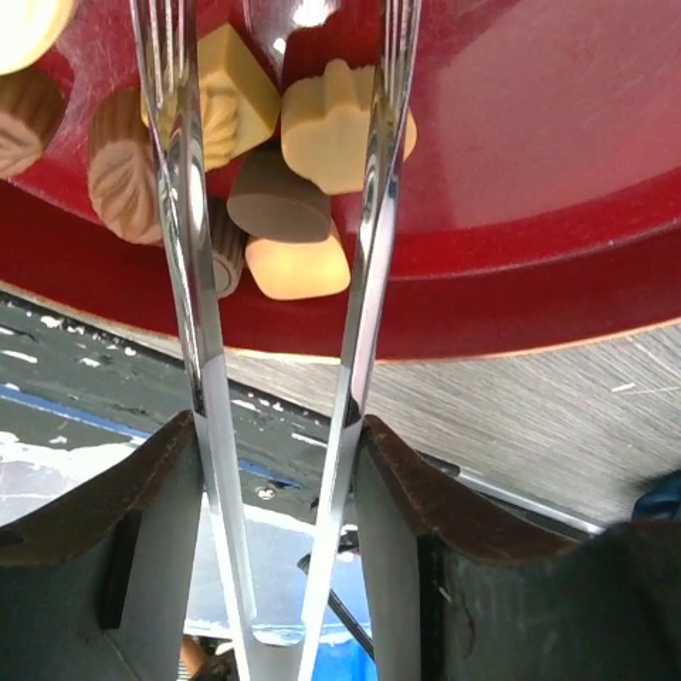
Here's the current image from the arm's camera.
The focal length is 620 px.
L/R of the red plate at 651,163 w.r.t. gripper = right
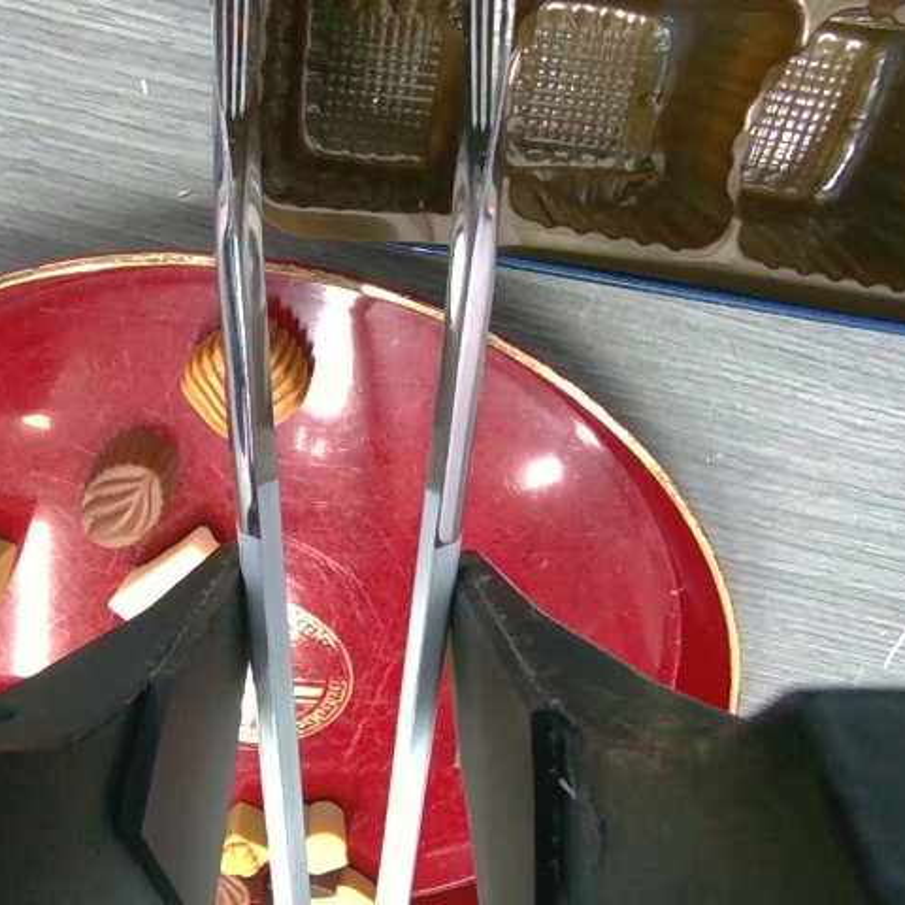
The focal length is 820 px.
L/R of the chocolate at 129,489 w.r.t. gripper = left
